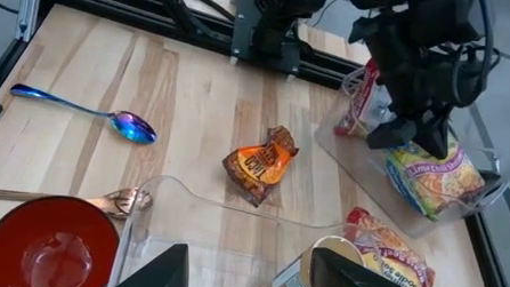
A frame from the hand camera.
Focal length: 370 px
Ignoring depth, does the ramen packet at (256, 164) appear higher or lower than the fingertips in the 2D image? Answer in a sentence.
The ramen packet at (256, 164) is higher in the 2D image.
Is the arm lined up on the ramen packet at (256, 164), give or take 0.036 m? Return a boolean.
False
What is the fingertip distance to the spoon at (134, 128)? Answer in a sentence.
From the fingertips, the distance to the spoon at (134, 128) comes to 0.417 m.
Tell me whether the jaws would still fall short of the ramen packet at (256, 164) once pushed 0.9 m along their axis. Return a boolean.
False
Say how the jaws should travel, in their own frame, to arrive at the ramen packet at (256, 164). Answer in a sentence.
The hand-frame displacement from the fingertips to the ramen packet at (256, 164) is 0.042 m right, 0.080 m down and 0.400 m forward.
